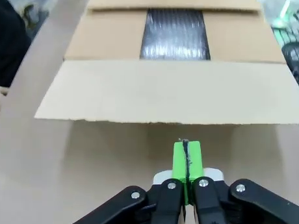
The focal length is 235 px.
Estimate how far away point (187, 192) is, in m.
0.110
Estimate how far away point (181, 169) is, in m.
0.119
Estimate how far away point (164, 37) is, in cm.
37.8
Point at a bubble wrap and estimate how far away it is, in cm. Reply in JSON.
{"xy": [175, 34], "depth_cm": 38.2}
